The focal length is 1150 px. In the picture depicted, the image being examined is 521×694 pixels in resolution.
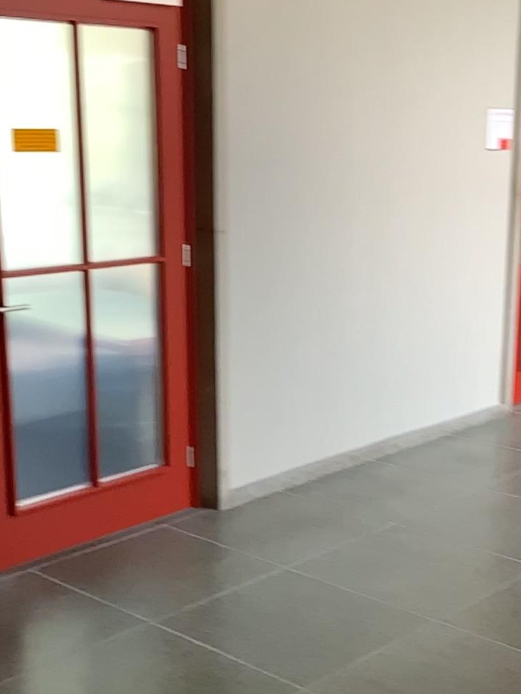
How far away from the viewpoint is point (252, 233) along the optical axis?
16.2ft

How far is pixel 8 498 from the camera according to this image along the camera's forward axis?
4.29 meters

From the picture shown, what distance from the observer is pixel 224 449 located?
497 centimetres

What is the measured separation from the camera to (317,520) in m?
4.83

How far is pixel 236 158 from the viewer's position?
485cm

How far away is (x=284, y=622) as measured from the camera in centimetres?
383

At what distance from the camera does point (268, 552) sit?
4.47 m
